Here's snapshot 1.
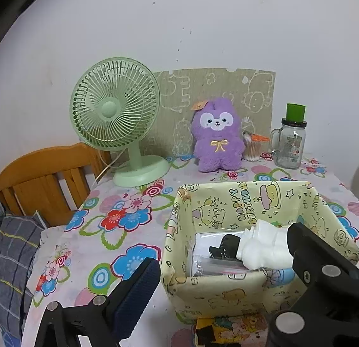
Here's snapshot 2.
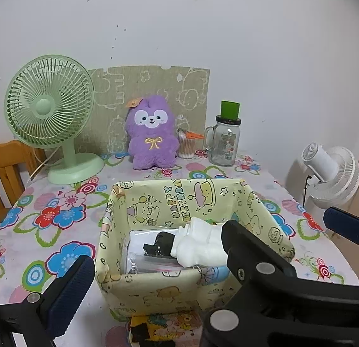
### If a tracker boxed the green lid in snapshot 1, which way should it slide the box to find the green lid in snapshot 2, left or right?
left

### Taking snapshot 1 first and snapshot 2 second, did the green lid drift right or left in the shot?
left

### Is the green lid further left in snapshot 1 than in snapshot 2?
no

